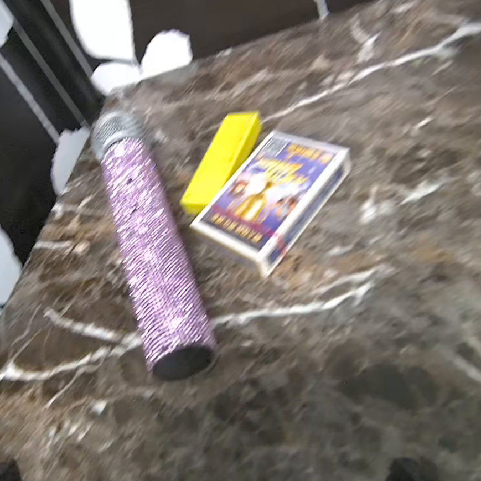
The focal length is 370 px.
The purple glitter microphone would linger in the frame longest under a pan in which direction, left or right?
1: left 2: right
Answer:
1
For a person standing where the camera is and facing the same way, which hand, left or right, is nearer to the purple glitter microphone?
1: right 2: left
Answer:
2
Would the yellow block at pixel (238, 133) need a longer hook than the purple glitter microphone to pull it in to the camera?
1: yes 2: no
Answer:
1
